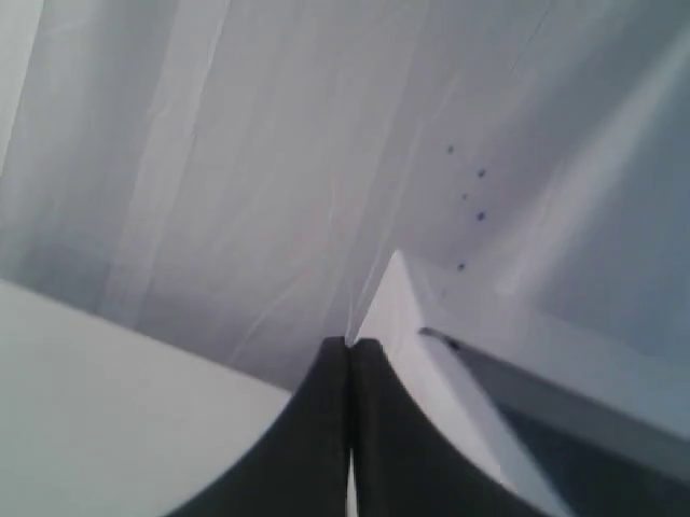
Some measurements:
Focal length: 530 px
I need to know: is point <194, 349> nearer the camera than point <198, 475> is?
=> No.
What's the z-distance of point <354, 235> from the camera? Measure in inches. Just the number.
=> 27
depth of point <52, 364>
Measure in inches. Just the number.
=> 23
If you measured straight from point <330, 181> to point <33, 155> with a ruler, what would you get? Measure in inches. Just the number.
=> 15
